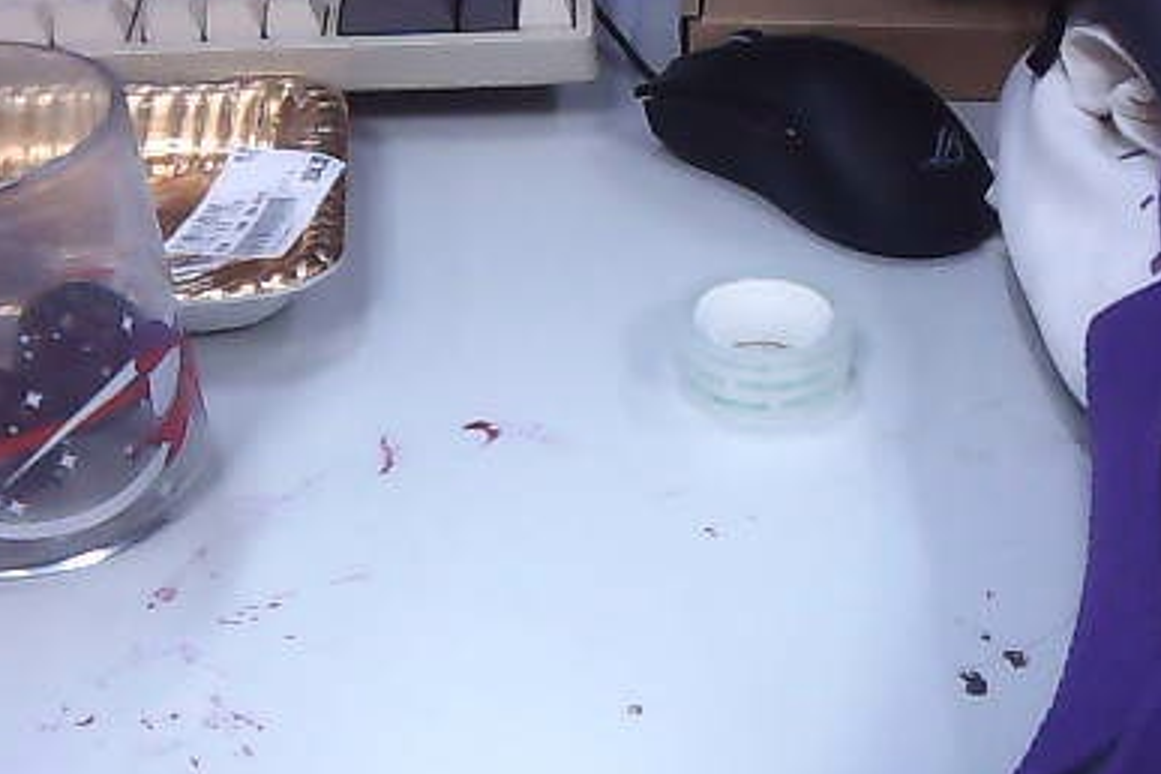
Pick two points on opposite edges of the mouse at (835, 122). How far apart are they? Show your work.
Actual span ≈ 5.7 cm
Edges: (785, 214), (875, 51)
Span in the image = √((875 − 785)² + (214 − 51)²) = 186 px
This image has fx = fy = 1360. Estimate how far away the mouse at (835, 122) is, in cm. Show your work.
Distance from the camera = focal length × actual span / span in the image = 1360 × 5.7 / 186 = 41.7 cm
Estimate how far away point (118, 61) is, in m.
0.44
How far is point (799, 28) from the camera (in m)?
0.48
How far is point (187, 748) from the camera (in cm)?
26.4
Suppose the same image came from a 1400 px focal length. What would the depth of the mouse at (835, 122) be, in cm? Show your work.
Distance from the camera = focal length × actual span / span in the image = 1400 × 5.7 / 186 = 42.9 cm
